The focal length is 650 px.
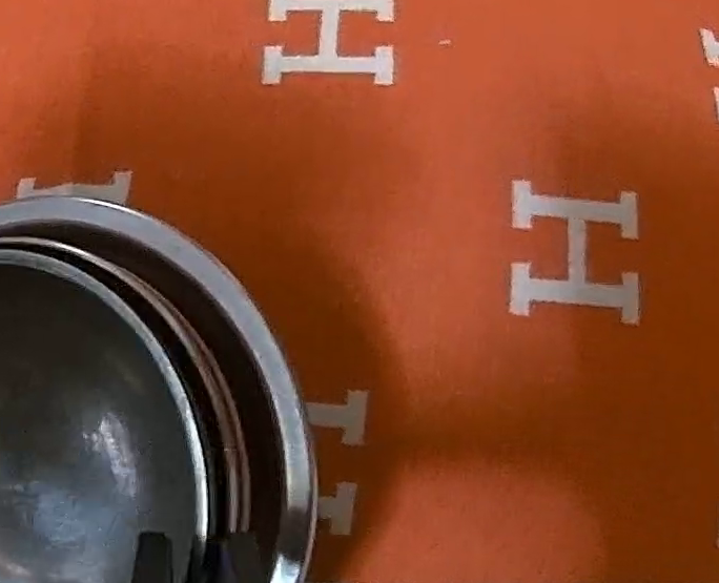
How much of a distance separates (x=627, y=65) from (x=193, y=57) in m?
0.159

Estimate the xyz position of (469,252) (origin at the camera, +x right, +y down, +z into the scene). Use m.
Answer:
(0.035, -0.013, 0.200)

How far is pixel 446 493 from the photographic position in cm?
18.4

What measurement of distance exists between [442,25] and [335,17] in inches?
1.49

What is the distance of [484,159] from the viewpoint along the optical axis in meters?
0.207

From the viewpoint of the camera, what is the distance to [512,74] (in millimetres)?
214

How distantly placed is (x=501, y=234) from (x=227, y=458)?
0.121 meters

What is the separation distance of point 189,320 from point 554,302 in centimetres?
11.6

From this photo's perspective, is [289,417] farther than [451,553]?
No

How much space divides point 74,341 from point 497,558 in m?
0.136

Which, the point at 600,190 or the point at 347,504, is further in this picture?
the point at 600,190

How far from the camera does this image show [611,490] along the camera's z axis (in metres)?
0.185

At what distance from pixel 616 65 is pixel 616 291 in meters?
0.085

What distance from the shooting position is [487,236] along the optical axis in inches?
7.93

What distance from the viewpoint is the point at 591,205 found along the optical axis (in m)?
0.204

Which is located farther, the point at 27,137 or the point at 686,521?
the point at 27,137

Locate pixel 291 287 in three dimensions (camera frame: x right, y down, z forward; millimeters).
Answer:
(-21, -1, 198)

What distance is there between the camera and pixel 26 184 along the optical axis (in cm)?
20.6

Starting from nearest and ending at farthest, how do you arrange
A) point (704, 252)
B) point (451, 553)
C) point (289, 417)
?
1. point (289, 417)
2. point (451, 553)
3. point (704, 252)

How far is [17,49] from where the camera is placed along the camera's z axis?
0.219m

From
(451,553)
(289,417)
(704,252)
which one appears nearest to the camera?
(289,417)

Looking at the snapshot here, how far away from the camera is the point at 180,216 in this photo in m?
0.203

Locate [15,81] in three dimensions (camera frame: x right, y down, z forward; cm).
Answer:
(-12.8, -8.7, 21.6)
